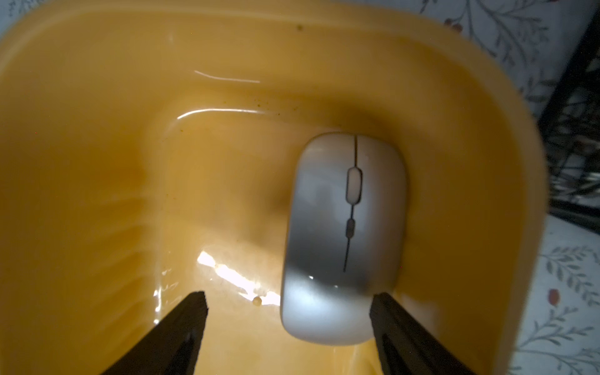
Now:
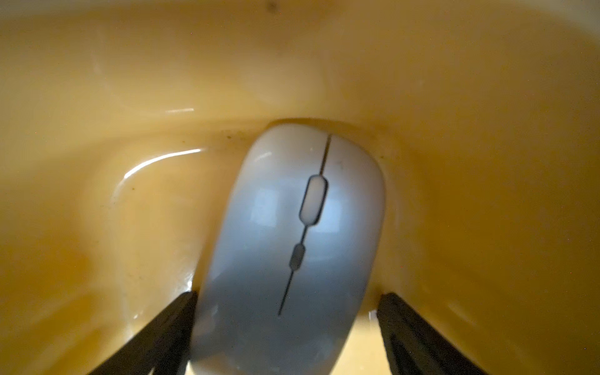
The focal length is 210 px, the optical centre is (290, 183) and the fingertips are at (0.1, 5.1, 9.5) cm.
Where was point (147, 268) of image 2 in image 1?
[180, 193]
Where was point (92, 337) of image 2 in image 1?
[132, 230]
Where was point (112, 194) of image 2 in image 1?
[165, 130]
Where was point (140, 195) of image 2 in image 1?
[185, 136]
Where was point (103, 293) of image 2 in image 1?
[147, 201]
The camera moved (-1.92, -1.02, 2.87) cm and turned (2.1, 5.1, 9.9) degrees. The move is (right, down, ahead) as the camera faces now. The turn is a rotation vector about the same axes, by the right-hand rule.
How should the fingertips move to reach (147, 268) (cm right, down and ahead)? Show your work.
Match in image 1: (180, 193)
Lens distortion: small, but non-square pixels can throw off triangulation
Depth ≈ 9.0 cm
Right of the camera ≈ -6.1 cm
Down from the camera ≈ 3.4 cm
From the fingertips = (right, down, depth) − fingertips = (-6.1, 3.4, 9.0) − (0.1, 5.1, 9.5) = (-6.2, -1.7, -0.5) cm
Would the fingertips close on that exact spot? no
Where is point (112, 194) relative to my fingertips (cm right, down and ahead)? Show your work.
Match in image 1: (165, 130)
Lens distortion: small, but non-square pixels can throw off triangulation
Depth ≈ 8.3 cm
Right of the camera = (x − centre x) × depth / focal length = (112 − 290) × 8.3 / 210 = -7.0 cm
Down from the camera = (y − centre y) × depth / focal length = (194 − 183) × 8.3 / 210 = 0.4 cm
From the fingertips = (right, down, depth) − fingertips = (-7.0, 0.4, 8.3) − (0.1, 5.1, 9.5) = (-7.1, -4.7, -1.2) cm
Would the fingertips close on that exact spot? no
